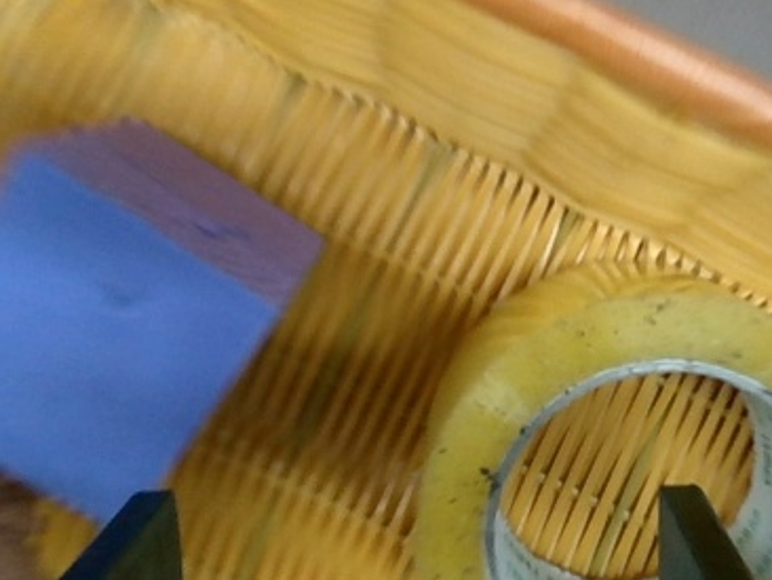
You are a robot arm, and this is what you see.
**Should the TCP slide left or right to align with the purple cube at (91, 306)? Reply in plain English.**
I'm going with left.

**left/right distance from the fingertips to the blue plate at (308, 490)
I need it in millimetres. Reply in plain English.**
I don't see the blue plate anywhere in the frame.

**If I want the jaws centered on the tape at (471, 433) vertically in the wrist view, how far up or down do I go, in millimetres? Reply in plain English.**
Moving 8 mm up aligns it.

